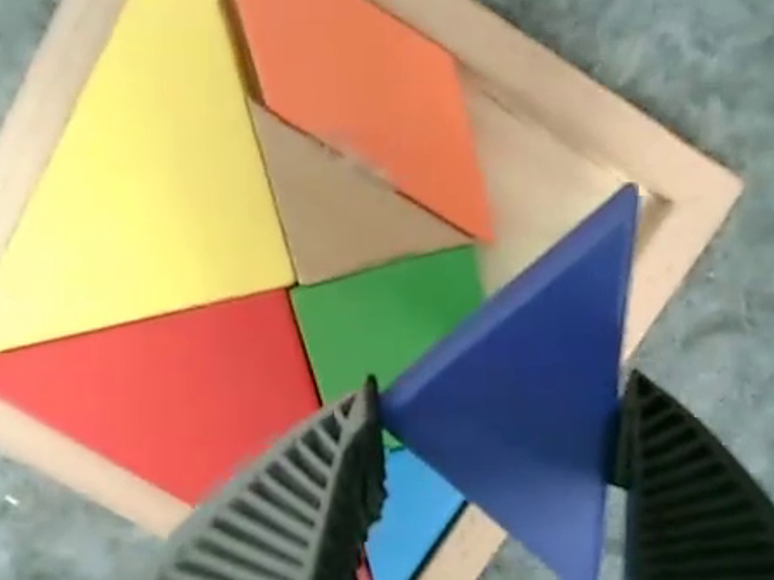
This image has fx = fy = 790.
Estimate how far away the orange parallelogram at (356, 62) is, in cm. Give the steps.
Real size ≈ 2.2 cm
Edge pixels: (312, 131), (388, 14)
Size in pixels = √((388 - 312)² + (131 - 14)²) = 140 px
Depth = focal length × real size / size in pixels = 790 × 2.2 / 140 = 12.4 cm
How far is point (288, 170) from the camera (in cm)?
13.2
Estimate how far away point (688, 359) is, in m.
0.148
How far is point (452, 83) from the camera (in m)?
0.128
